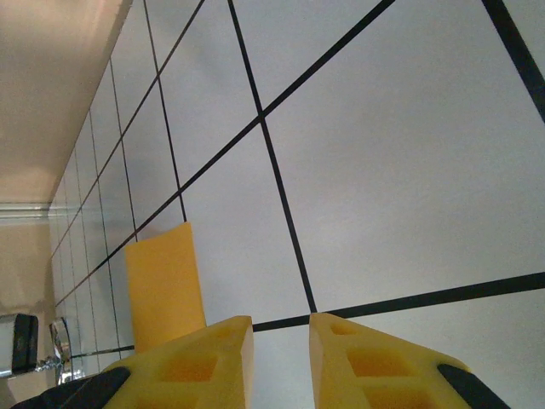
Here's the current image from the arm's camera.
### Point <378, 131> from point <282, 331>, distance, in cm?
10.2

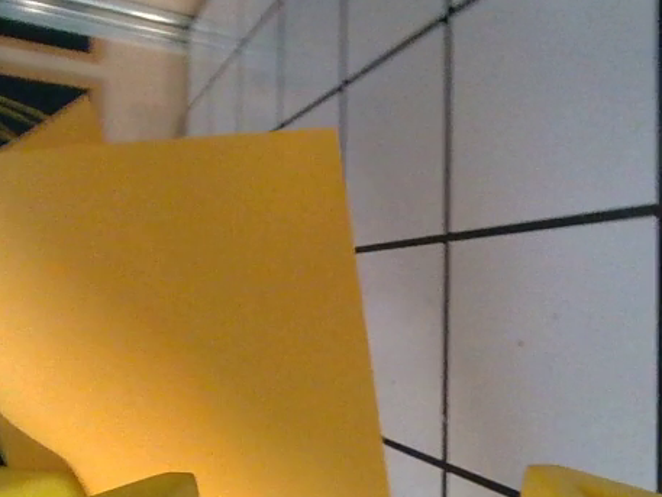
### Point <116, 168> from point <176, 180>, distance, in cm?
1.7

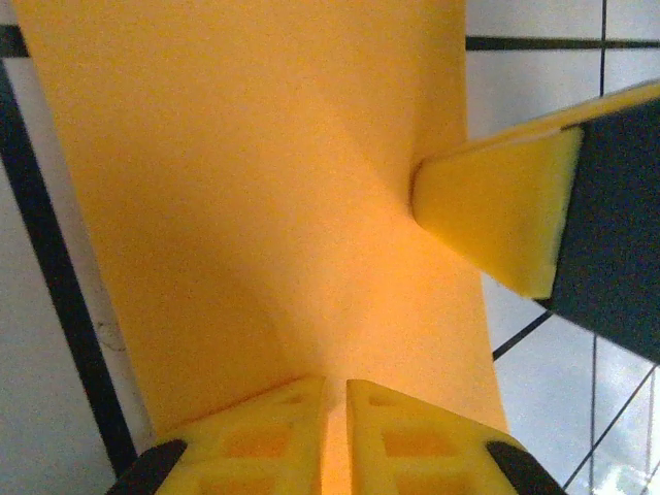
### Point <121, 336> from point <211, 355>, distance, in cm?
1.7

